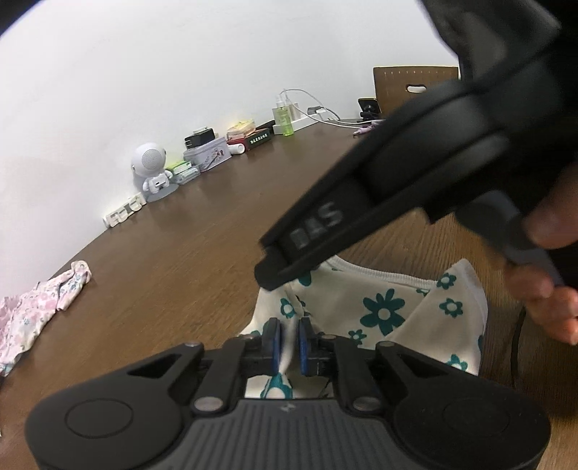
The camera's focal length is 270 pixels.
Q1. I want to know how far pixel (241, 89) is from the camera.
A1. approx. 0.705 m

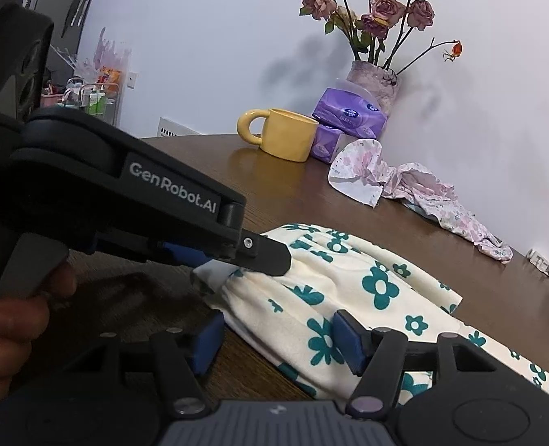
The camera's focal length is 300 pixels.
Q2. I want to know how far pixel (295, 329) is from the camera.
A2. approx. 0.145 m

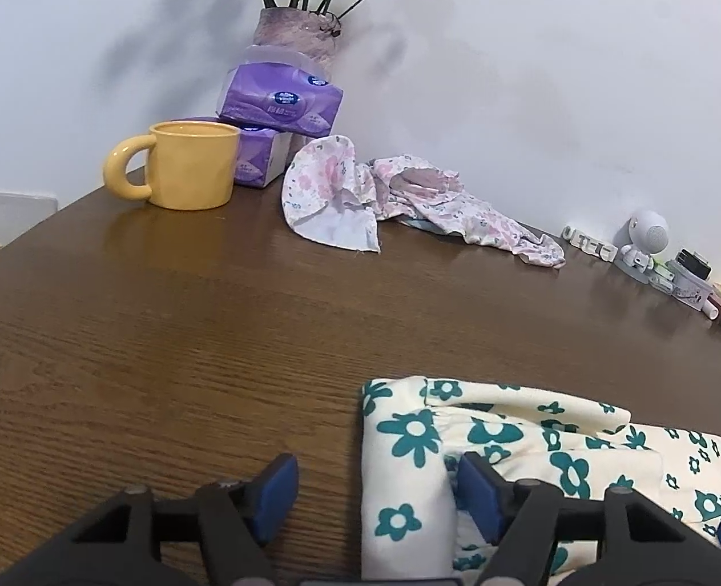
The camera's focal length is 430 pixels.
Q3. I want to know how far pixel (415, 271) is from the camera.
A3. approx. 0.391 m

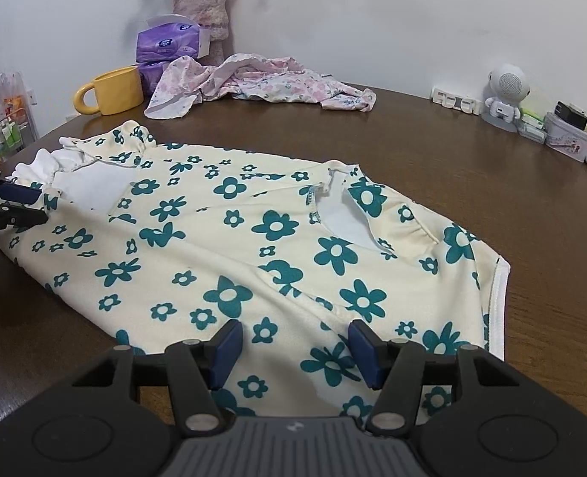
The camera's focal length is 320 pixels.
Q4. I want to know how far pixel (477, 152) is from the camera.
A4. approx. 0.381 m

